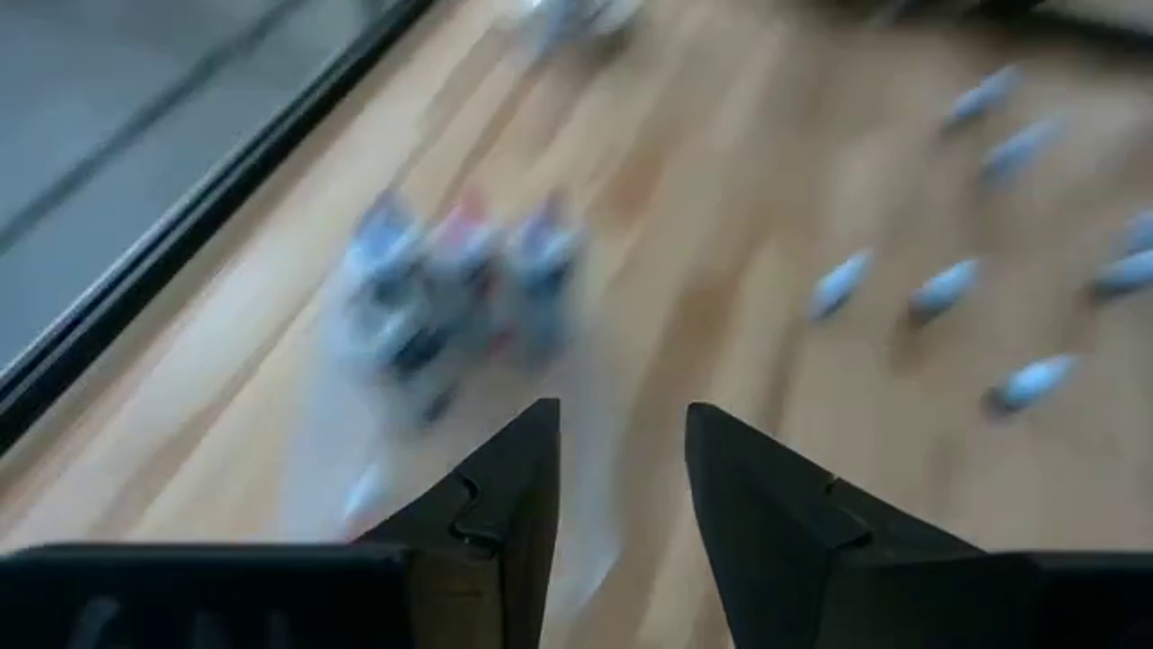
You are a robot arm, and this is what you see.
Teleop here, how wide is the small white-capped bottle at (x=546, y=242) so I can set the jaws? 1.4 inches
